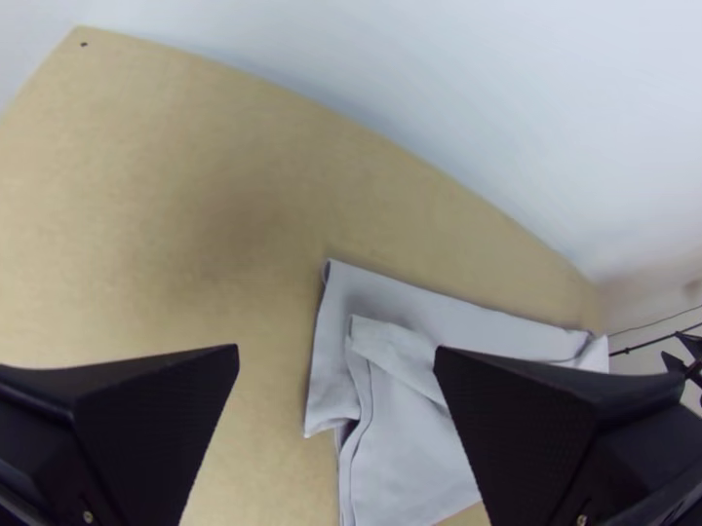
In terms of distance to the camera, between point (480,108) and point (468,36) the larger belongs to point (480,108).
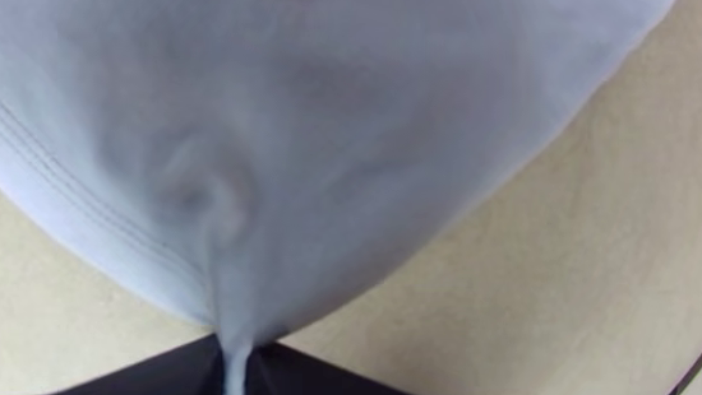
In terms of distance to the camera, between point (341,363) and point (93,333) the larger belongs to point (341,363).
